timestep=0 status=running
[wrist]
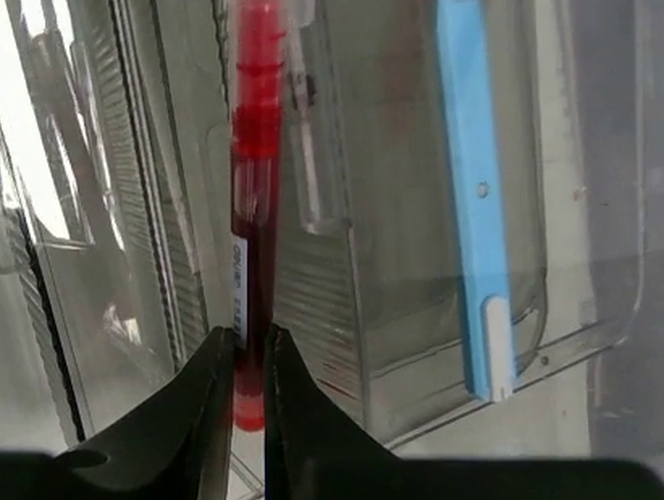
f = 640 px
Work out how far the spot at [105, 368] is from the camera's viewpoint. 25.9 centimeters
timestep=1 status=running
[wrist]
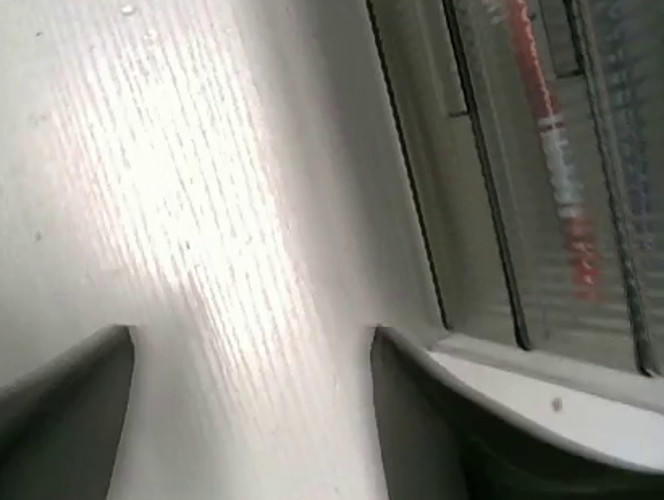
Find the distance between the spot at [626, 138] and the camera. 17.1 centimeters
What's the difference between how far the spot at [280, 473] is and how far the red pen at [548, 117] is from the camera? 5.7 centimeters
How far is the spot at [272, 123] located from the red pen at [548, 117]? 10.5 centimeters
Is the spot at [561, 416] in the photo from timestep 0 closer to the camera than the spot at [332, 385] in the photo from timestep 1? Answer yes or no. no
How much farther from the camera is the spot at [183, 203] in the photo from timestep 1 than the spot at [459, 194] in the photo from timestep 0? 4.5 centimeters
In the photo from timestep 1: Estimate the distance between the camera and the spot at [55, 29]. 22.1 centimeters
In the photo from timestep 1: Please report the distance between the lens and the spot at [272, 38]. 25.2 centimeters
